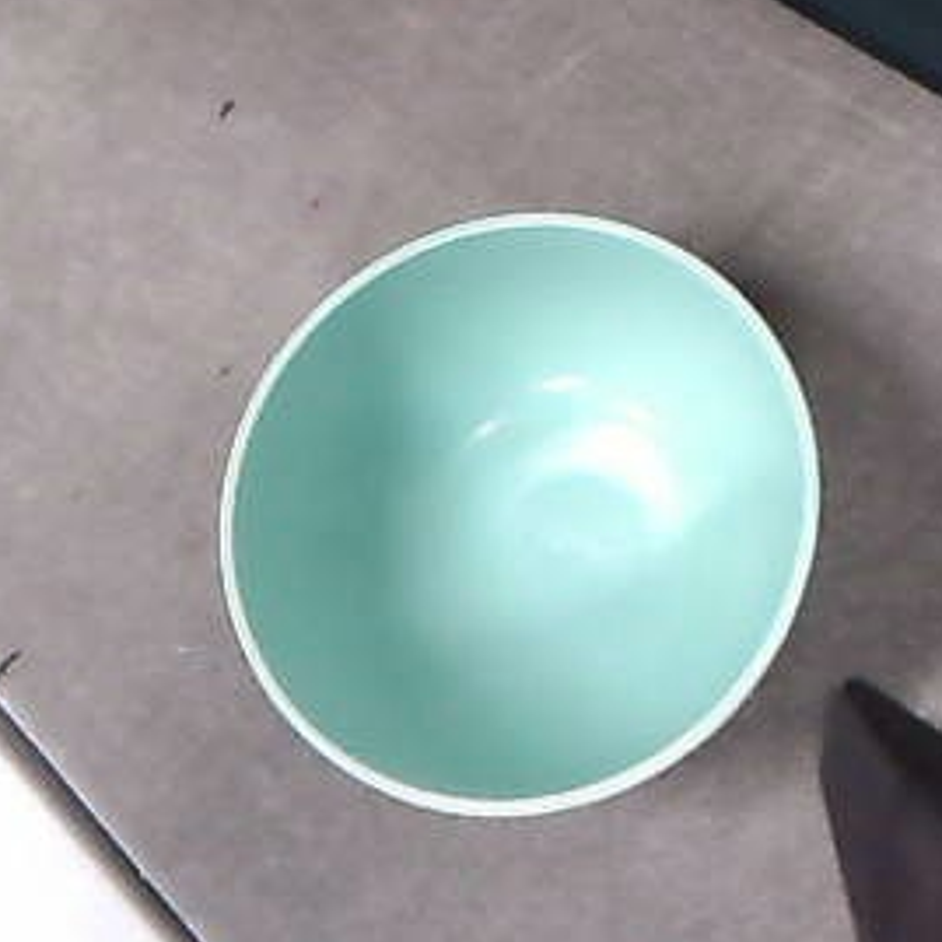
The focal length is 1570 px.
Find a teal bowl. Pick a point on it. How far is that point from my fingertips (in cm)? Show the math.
Where the fingertips would meet: pixel (387, 738), depth: about 12.3 cm
Teal bowl: pixel (523, 488), depth: about 36.0 cm
Ahead = object depth - fingertip depth = 36.0 - 12.3 = 23.7 cm
Right of the fingertips: about 3.3 cm
Down from the fingertips: about 0.0 cm
Straight-line distance = sqrt(ahead^2 + right^2 + down^2) = sqrt(23.7^2 + 3.3^2 + 0.0^2) = 23.9 cm
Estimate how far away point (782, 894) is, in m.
0.315
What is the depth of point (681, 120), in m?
0.382
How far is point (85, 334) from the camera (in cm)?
42.3
